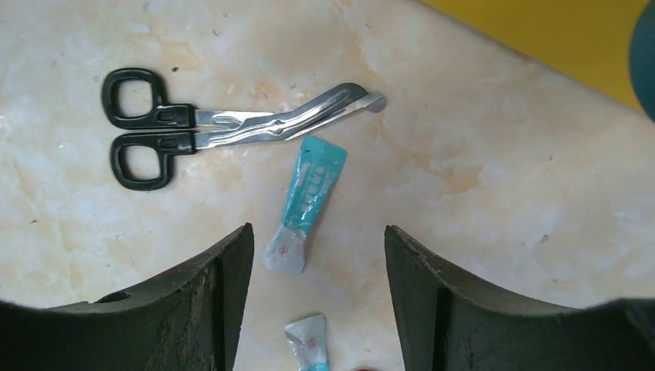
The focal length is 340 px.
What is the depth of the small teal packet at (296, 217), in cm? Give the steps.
Real size ≈ 7.5 cm
Edges: (276, 270), (327, 142)
Apparent size = √((327 − 276)² + (270 − 142)²) = 138 px
Depth = focal length × real size / apparent size = 340 × 7.5 / 138 = 18.5 cm
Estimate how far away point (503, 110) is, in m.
0.170
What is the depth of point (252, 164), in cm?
17.9
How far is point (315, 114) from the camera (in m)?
0.170
